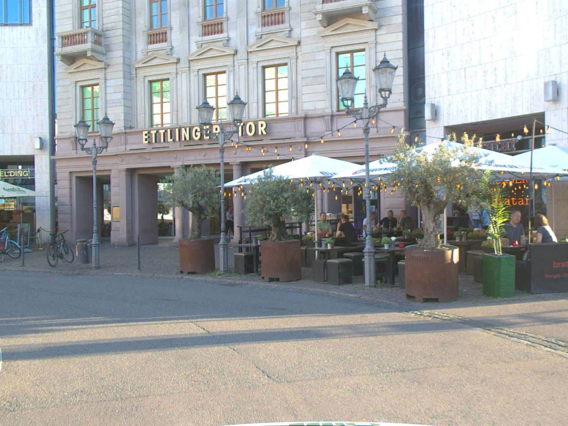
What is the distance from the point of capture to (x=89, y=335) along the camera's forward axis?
7357mm

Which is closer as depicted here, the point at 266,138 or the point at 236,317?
the point at 236,317

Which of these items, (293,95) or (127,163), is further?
(127,163)

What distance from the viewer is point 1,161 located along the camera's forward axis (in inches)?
1235

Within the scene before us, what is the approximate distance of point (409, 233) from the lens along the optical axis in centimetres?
1531

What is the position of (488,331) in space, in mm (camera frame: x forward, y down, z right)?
(7194, 1430, 2591)

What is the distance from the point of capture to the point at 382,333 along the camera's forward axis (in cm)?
706

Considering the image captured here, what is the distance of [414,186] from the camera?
33.6 ft

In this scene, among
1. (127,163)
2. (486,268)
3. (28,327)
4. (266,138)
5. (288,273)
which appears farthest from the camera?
(127,163)

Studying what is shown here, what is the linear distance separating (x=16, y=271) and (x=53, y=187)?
12.3 meters

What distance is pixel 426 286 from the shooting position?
32.8 feet

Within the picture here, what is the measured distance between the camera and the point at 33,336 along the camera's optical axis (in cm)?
733

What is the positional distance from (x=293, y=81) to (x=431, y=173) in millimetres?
14146

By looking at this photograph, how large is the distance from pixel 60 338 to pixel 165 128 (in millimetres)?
18604

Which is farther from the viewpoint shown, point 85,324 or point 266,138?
point 266,138

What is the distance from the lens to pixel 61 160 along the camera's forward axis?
27.6 m

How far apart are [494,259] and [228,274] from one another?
22.8 ft

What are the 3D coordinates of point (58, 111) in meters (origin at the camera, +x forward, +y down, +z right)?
(27.69, -4.62, -10.75)

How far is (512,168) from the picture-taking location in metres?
11.1

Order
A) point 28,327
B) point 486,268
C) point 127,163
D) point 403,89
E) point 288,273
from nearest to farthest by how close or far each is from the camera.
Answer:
point 28,327 < point 486,268 < point 288,273 < point 403,89 < point 127,163

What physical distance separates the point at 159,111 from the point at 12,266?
10.8 metres

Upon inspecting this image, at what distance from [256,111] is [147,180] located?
648 centimetres

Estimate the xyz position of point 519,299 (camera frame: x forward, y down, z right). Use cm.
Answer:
(971, 141, 404)
